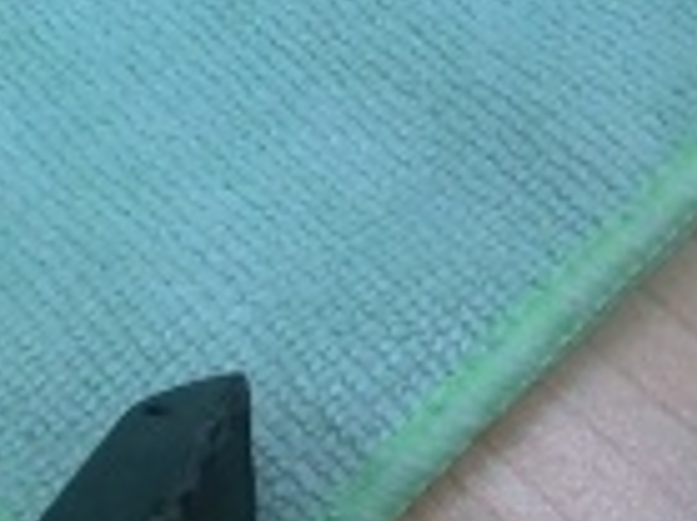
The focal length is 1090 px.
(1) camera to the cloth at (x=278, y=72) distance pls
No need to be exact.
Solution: 12 cm
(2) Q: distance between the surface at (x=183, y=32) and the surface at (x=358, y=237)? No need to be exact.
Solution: 4 cm
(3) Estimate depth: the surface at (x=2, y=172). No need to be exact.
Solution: 12 cm
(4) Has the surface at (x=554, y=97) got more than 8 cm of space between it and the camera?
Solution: Yes
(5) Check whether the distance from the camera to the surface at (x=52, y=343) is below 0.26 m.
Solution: Yes
